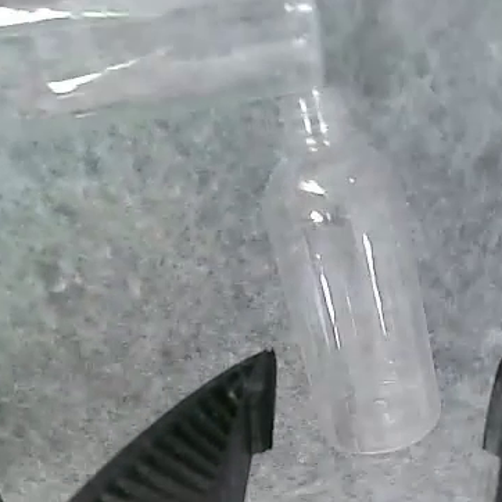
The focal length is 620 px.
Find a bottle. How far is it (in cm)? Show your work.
Position in the image: (336, 218)
Opposite edges: (285, 287), (413, 255)
Span in the image = √((413 - 285)² + (287 - 255)²) = 132 px
Real span ≈ 4.7 cm
Distance from the camera = focal length × real span / span in the image = 620 × 4.7 / 132 = 22.1 cm
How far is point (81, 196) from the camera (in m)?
0.20
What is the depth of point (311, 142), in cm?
20.7
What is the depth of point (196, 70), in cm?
19.6
